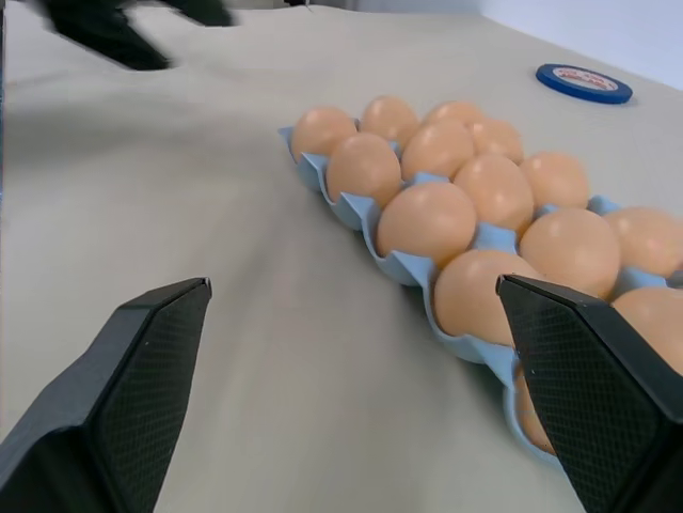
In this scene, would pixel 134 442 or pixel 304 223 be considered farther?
pixel 304 223

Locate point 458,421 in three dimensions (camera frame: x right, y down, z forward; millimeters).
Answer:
(44, 60, 151)

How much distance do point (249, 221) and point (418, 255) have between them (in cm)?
9.9

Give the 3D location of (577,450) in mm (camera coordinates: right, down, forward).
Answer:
(41, 33, 71)

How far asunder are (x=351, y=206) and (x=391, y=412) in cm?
9.8

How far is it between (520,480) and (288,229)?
6.15 inches

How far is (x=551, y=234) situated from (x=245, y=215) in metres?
0.155

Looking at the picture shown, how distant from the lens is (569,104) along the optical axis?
484 mm

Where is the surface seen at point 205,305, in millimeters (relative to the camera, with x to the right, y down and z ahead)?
(-30, 12, 99)

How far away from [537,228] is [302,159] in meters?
0.127

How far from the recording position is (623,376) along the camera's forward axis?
6.1cm

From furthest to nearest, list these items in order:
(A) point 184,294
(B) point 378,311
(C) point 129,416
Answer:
1. (B) point 378,311
2. (A) point 184,294
3. (C) point 129,416

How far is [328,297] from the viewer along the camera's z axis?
0.637 ft

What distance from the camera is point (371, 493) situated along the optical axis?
0.425 feet

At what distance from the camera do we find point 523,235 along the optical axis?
20.7 centimetres

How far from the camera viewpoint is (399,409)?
0.153m

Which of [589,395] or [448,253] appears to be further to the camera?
[448,253]

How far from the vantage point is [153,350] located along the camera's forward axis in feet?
0.230

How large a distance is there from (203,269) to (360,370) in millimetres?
87

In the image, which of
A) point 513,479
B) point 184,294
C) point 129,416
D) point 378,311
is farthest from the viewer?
point 378,311

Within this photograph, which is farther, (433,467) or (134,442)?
(433,467)

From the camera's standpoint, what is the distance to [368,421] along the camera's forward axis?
0.487 feet

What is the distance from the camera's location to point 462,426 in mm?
149
